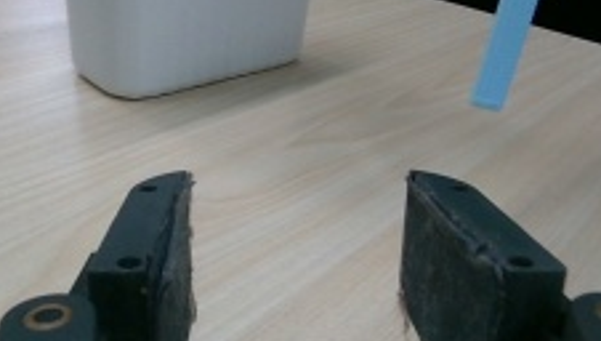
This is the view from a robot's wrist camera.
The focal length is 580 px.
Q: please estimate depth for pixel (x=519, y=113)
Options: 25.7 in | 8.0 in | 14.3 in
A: 14.3 in
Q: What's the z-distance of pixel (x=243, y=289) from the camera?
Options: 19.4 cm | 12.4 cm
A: 19.4 cm
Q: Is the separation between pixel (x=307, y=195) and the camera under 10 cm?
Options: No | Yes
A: No
